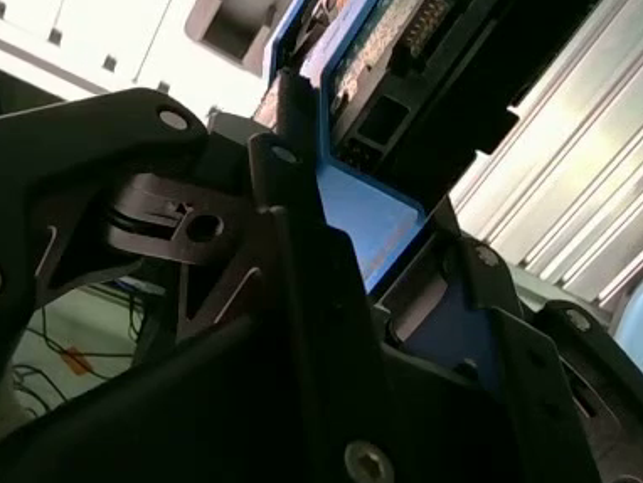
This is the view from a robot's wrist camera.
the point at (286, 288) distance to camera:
0.086 meters
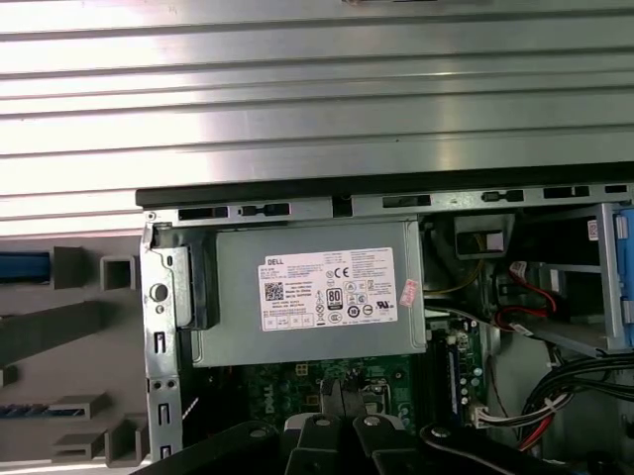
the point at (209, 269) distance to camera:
0.216 meters
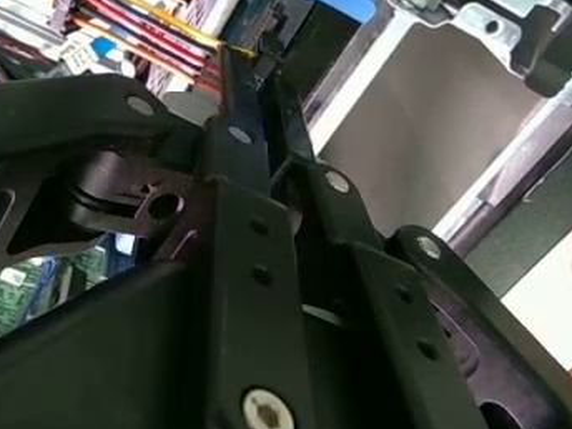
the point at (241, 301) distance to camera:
0.079 meters
